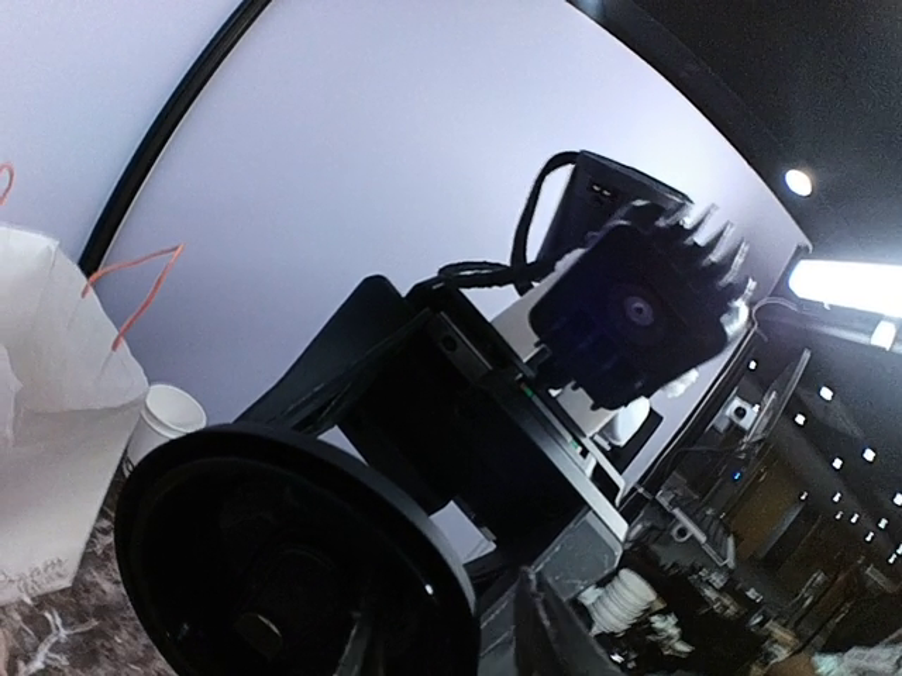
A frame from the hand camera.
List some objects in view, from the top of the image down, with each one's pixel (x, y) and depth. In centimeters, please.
- ceiling light: [797, 180], 212.6 cm
- white paper bag: [72, 393], 33.1 cm
- white paper cup: [168, 413], 54.0 cm
- white cup stack: [612, 609], 73.0 cm

